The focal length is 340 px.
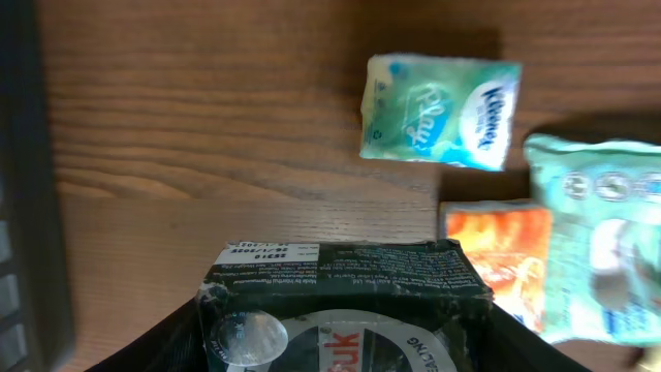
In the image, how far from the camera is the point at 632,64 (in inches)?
6.75

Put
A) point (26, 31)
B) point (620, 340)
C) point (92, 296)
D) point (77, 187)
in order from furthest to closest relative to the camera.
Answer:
point (92, 296), point (77, 187), point (26, 31), point (620, 340)

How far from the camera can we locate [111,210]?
24.4 cm

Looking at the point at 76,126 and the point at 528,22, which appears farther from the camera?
the point at 76,126

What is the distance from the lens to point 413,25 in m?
0.18

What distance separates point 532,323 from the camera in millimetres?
184

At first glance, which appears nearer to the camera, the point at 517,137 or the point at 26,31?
the point at 517,137

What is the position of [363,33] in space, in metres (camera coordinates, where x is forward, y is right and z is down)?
(0.189, 0.017, -0.086)

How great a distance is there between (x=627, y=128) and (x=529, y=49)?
6.8cm

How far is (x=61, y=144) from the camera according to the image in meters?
0.24

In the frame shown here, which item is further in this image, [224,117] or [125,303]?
[125,303]

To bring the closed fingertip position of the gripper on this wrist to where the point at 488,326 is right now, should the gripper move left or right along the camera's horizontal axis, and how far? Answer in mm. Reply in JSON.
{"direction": "right", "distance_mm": 34}

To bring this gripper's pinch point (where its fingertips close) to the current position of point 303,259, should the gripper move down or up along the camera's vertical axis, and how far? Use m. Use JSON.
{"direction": "up", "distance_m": 0.017}

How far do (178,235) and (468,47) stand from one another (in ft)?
0.73

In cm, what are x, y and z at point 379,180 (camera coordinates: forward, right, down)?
(20.7, 2.9, -0.4)

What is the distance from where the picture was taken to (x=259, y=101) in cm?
20.8

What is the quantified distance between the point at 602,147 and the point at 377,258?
15.0 cm

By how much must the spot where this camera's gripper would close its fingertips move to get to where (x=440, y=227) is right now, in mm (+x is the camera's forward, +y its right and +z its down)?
(95, 62, -10)

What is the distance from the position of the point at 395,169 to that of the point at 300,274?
0.14 metres

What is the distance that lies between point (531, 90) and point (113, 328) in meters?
0.34

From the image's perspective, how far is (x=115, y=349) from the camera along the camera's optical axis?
275mm

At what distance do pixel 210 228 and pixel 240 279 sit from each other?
17.7cm

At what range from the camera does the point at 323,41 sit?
0.19 meters

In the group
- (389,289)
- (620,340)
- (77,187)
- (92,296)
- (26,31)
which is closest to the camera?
(389,289)

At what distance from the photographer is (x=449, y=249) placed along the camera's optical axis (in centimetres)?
8.6

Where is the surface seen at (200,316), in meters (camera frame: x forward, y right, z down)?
(0.069, -0.027, 0.027)

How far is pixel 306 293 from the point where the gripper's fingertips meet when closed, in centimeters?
3.2
